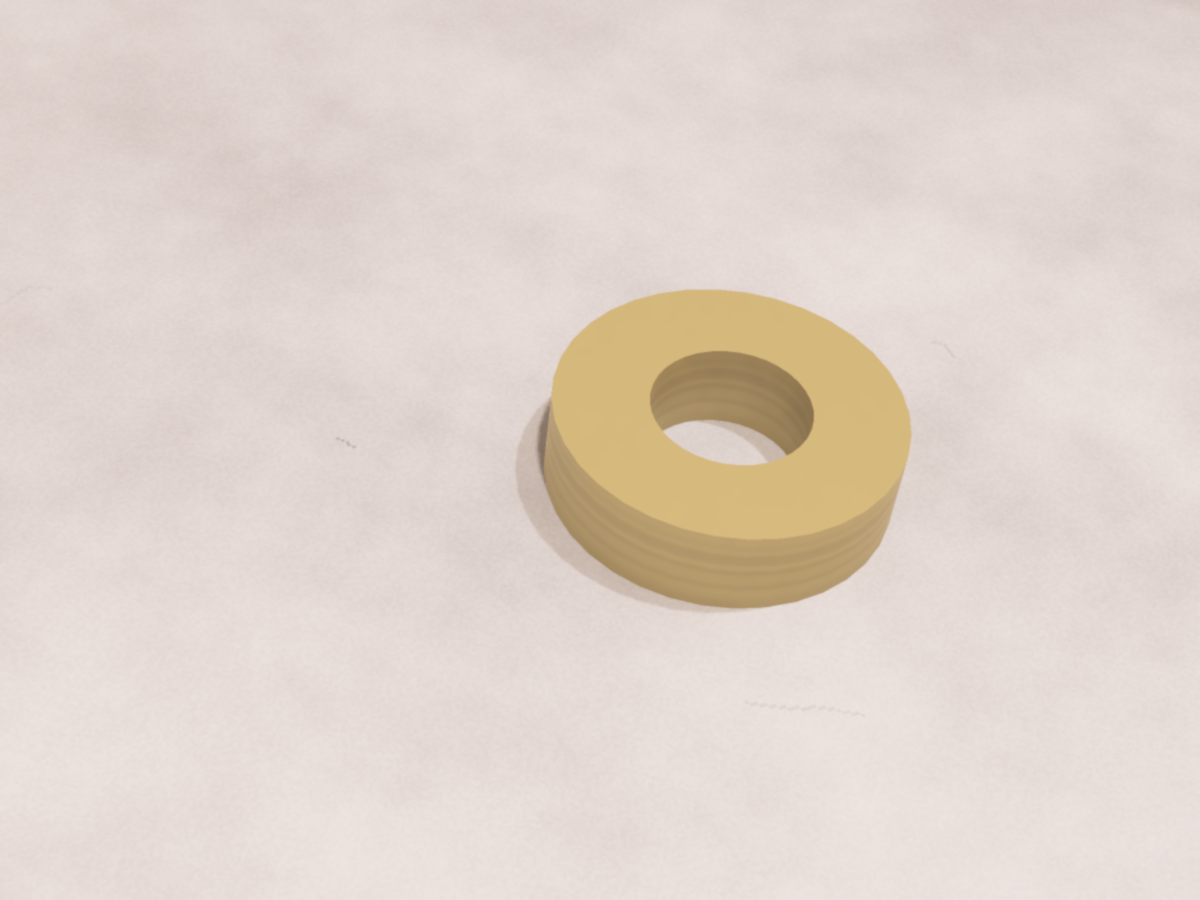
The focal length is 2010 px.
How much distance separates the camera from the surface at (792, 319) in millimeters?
407 mm
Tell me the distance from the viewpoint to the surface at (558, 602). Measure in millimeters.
372 mm
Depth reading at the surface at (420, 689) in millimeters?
355 mm
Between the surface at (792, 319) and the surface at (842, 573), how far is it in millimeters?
57 mm
